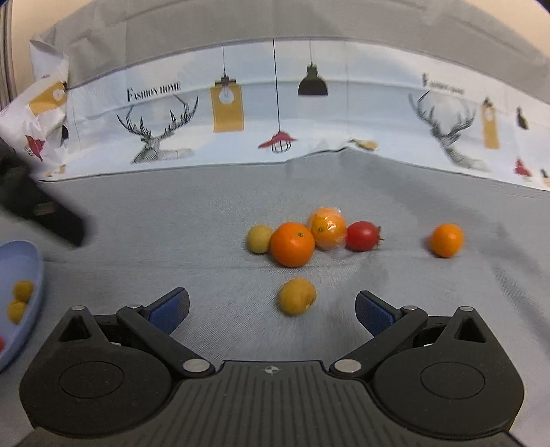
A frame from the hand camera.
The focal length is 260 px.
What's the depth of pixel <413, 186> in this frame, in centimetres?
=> Approximately 30.4 cm
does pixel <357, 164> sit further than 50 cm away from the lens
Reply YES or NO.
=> NO
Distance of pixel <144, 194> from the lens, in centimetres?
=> Approximately 31.2 cm
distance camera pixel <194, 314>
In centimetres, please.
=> Approximately 17.5 cm
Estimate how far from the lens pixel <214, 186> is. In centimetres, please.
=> Approximately 32.0 cm
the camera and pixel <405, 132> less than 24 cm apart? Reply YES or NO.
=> NO
